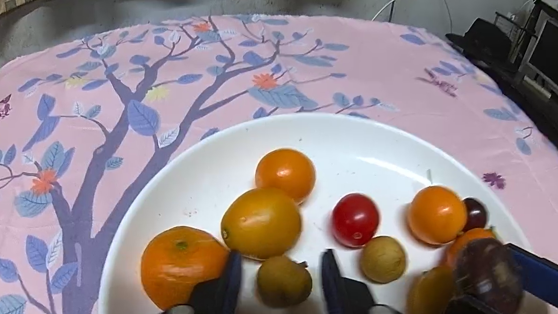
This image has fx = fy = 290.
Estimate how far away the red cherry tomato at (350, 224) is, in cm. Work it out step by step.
Real size ≈ 2.9 cm
Edge pixels: (336, 238), (373, 202)
Apparent size = √((373 − 336)² + (238 − 202)²) = 52 px
Depth = focal length × real size / apparent size = 290 × 2.9 / 52 = 16.2 cm
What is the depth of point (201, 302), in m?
0.09
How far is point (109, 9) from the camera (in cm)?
66.1
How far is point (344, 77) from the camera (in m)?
0.32
